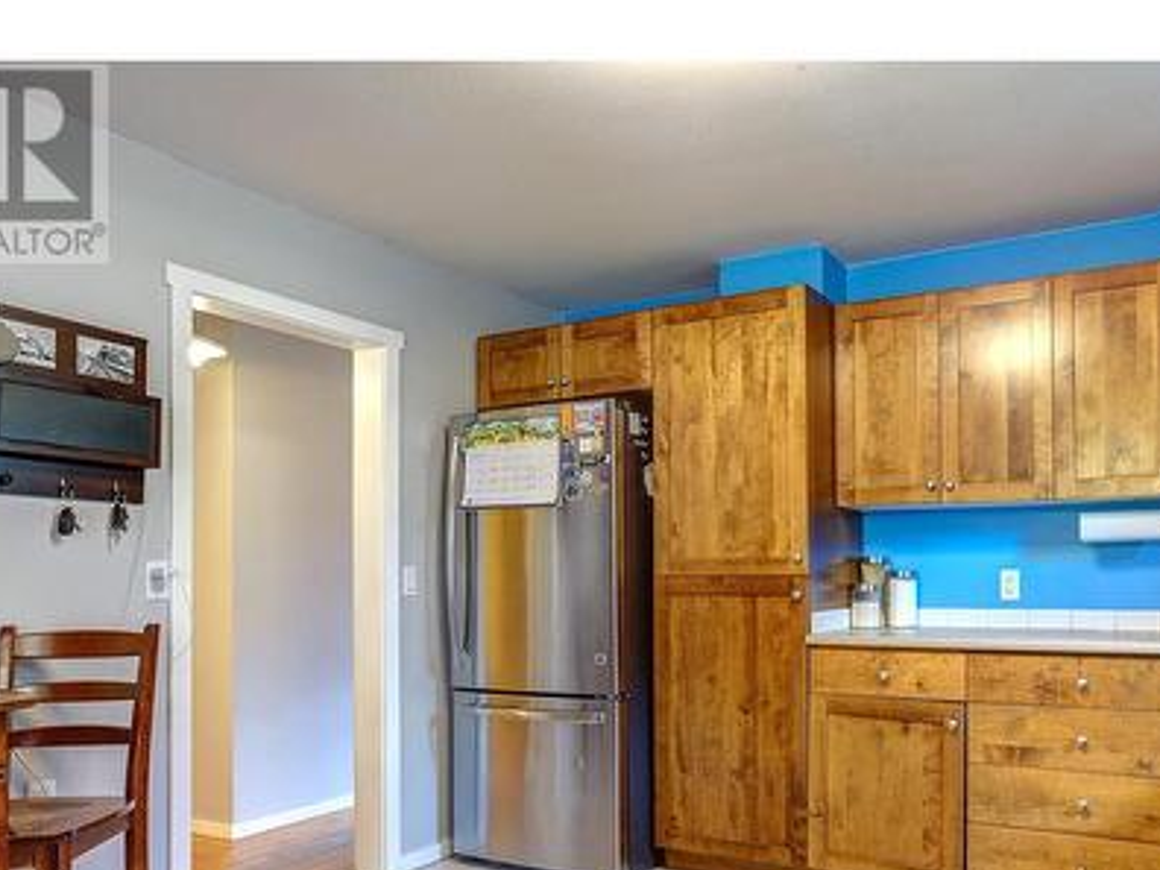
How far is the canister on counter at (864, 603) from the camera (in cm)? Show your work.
Endpoints: (866, 583), (866, 630)
True span ≈ 18.2 cm
Span in the image = 630 − 583 = 47 px
Focal length ≈ 920 px
Depth = focal length × true span / span in the image = 920 × 18.2 / 47 = 356.3 cm
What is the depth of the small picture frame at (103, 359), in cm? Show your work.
Endpoints: (75, 353), (139, 365)
True span ≈ 17.5 cm
Span in the image = √((139 − 75)² + (365 − 353)²) = 65 px
Depth = focal length × true span / span in the image = 920 × 17.5 / 65 = 247.7 cm
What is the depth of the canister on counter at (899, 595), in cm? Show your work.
Endpoints: (901, 568), (901, 629)
True span ≈ 23.1 cm
Span in the image = 629 − 568 = 61 px
Depth = focal length × true span / span in the image = 920 × 23.1 / 61 = 348.4 cm
